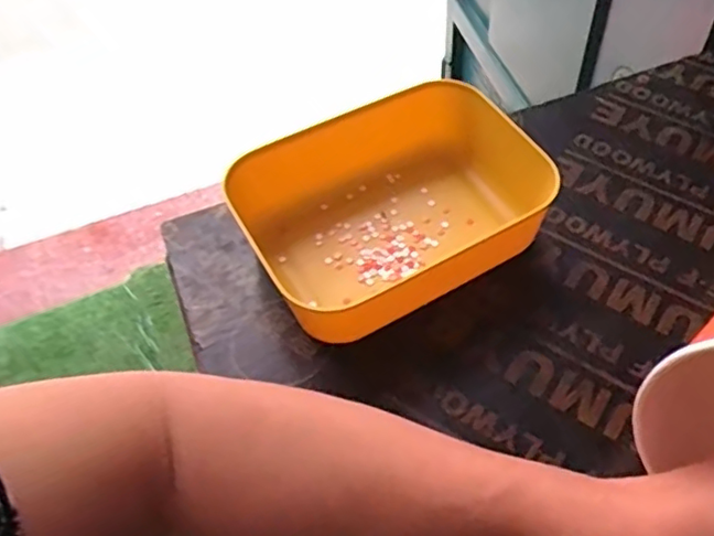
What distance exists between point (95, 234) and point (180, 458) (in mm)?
1472

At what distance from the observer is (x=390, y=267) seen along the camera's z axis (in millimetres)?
444

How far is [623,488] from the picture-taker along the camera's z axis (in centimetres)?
28.6

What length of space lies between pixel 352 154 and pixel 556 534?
0.932ft

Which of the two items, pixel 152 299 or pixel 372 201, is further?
pixel 152 299

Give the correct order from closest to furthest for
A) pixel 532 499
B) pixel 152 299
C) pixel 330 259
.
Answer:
1. pixel 532 499
2. pixel 330 259
3. pixel 152 299

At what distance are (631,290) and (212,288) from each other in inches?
10.94

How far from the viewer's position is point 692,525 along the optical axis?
26.3cm

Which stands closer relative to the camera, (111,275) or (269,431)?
(269,431)

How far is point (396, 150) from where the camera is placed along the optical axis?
1.561ft

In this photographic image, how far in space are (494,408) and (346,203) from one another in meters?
0.189

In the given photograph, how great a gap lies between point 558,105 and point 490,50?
2.213 ft

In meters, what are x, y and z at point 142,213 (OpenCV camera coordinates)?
(-0.506, -0.131, 1.648)

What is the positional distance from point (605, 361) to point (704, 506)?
0.441 ft

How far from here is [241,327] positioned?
0.426m

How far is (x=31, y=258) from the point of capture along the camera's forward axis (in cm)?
160.2

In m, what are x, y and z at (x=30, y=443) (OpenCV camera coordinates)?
(-0.133, 0.072, 0.291)

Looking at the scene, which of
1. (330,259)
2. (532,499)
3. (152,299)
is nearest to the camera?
(532,499)

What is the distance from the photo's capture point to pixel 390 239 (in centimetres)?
45.8

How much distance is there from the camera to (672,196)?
1.527 ft

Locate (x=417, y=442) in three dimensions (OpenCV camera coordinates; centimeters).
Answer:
(2.9, 8.3, 31.6)

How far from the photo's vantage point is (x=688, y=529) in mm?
263

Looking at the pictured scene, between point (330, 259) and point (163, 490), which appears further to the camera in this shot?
point (330, 259)
